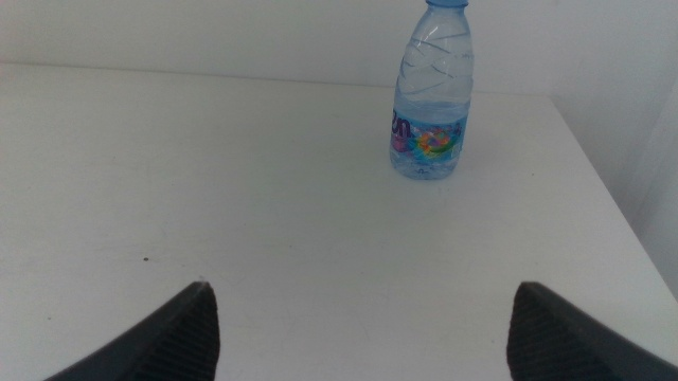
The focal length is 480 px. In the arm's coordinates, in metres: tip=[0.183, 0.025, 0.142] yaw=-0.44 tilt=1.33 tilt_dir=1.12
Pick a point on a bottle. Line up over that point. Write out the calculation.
Bottle: pixel (431, 95)
Going straight down, the gripper lands: below the image
Error right in the image ≈ 0.071 m
Error up in the image ≈ 0.289 m
Image right, in the arm's axes = (cos(yaw), sin(yaw)) = (cos(-0.44), sin(-0.44)) = (0.905, -0.426)
Image up, in the arm's axes = (-sin(yaw), cos(yaw)) = (0.426, 0.905)
Move = error right * image right + error up * image up = 0.071 * (0.905, -0.426) + 0.289 * (0.426, 0.905) = (0.187, 0.231) m
Goal = tip + move = (0.183, 0.025) + (0.187, 0.231) = (0.370, 0.256) m
Length of the move = sqrt(0.187^2 + 0.231^2) = 0.297 m
Already lined up (within 0.02 m)? 0.297 >= 0.02, so no
